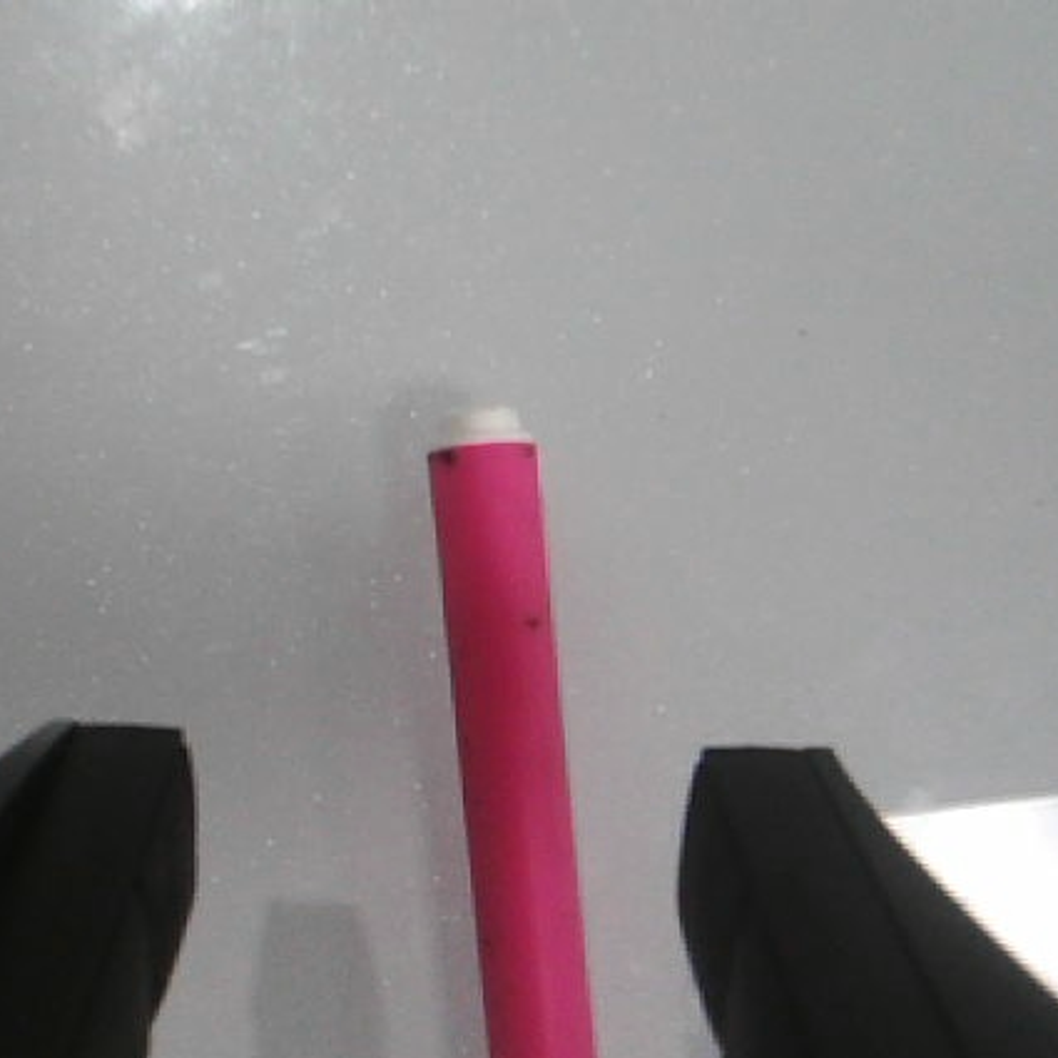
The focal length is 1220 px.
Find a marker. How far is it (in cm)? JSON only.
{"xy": [486, 466], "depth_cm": 16.3}
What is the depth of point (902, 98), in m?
0.182
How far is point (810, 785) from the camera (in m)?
0.106
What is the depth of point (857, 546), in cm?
18.0
